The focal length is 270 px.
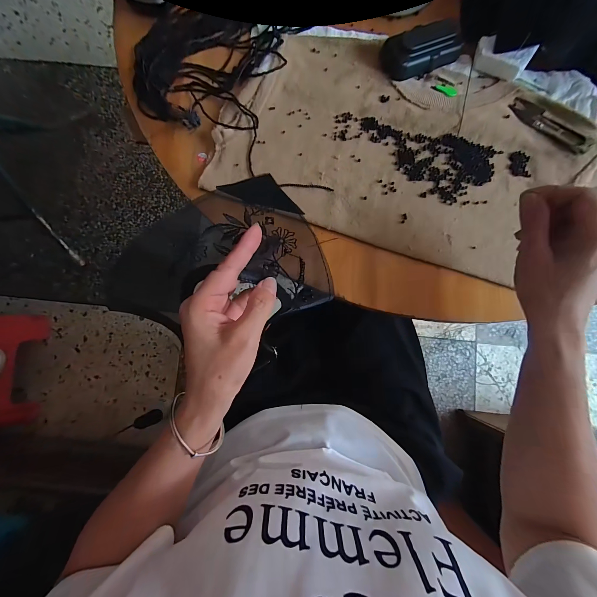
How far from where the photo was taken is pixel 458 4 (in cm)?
37.4

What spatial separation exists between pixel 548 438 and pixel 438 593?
17.0cm

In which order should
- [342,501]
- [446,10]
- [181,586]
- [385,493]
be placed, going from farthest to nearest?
[446,10], [385,493], [342,501], [181,586]

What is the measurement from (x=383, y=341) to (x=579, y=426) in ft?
0.69

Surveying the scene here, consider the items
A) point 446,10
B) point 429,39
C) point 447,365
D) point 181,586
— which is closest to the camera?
point 181,586

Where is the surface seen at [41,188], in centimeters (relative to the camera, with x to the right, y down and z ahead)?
(-97.5, -41.6, 103.7)

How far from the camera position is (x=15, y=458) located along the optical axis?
2.804ft

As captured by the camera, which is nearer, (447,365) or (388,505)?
(388,505)

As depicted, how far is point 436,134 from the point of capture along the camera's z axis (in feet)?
1.13

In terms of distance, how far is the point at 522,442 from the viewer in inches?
10.79

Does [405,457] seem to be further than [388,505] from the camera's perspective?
Yes

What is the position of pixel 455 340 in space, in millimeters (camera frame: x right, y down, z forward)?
(596, 158, 1035)

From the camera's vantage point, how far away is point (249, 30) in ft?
1.23

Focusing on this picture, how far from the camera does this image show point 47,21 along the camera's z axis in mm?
1209

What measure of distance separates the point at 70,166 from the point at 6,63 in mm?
599

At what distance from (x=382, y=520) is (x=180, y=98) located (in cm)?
52.4

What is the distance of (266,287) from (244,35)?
38.7 cm

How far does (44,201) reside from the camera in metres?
1.05

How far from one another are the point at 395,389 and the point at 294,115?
1.307ft

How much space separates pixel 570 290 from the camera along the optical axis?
0.22 metres

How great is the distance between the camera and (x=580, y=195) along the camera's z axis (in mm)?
219

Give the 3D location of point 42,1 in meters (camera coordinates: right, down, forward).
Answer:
(-1.142, -1.323, 1.216)
